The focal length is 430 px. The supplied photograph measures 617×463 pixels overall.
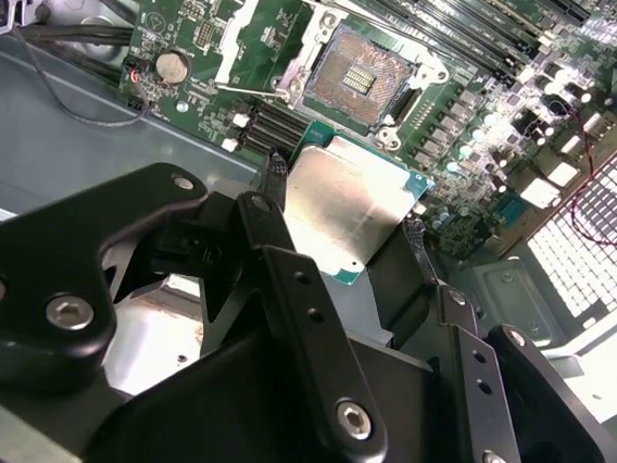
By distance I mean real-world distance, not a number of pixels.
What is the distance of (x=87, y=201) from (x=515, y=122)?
0.972 ft

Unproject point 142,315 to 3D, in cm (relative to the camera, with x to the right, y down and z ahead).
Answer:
(-16.8, 8.5, 43.4)

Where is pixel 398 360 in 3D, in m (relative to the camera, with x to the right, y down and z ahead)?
(0.019, 0.028, 0.092)

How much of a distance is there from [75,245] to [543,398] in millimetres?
105

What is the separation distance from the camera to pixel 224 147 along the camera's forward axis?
0.299m

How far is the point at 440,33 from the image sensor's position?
0.267 m

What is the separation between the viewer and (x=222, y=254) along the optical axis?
111 mm

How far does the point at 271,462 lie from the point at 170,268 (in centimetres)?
5.8

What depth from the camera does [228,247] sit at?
0.110m

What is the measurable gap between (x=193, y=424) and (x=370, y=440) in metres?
0.025

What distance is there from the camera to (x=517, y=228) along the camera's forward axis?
32.9 cm

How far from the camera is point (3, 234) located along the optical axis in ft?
0.227

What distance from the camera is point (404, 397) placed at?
83mm

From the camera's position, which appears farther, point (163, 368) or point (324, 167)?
point (163, 368)

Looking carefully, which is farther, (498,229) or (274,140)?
(498,229)

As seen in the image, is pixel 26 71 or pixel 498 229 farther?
pixel 498 229

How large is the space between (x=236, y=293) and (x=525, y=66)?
254mm

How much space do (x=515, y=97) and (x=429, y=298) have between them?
22.4cm

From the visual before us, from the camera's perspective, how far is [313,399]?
0.064m

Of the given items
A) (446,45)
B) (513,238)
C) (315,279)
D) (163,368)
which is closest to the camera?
(315,279)

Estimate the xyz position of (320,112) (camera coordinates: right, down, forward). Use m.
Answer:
(0.009, -0.083, 0.300)

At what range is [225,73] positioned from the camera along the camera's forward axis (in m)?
0.239

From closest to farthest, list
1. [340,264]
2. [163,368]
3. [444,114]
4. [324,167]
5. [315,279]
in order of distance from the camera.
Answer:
[315,279]
[324,167]
[340,264]
[444,114]
[163,368]
